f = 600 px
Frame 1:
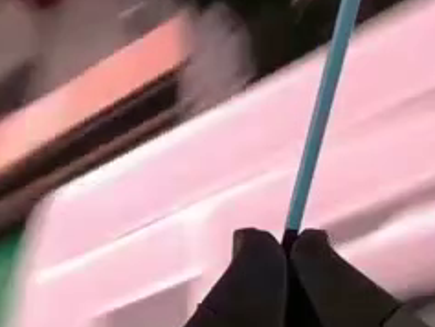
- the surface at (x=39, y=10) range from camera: 3.323 meters
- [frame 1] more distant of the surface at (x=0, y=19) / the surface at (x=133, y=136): The surface at (x=0, y=19)
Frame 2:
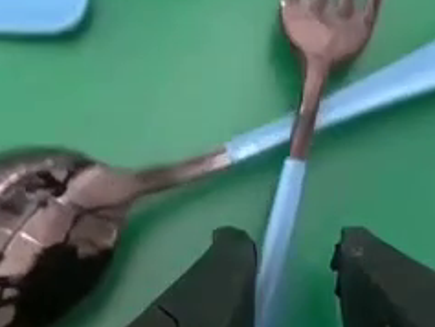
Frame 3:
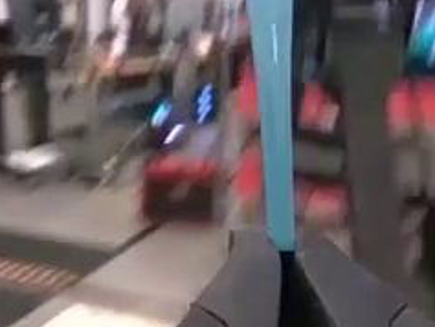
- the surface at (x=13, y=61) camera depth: 4.286 meters
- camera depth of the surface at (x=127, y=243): 3.304 meters
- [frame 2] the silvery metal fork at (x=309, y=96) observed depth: 0.120 meters
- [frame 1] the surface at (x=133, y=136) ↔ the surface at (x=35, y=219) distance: 0.104 meters
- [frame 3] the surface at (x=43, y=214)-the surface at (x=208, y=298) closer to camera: The surface at (x=208, y=298)
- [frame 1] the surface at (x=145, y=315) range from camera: 0.352 meters
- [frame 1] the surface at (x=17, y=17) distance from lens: 3.438 meters
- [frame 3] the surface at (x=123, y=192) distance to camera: 4.299 meters
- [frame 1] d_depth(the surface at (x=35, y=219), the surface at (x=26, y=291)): 0.131 meters
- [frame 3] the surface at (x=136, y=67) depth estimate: 4.411 meters
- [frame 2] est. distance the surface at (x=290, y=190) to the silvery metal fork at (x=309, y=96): 0.020 meters
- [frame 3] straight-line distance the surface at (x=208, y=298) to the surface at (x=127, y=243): 3.293 meters
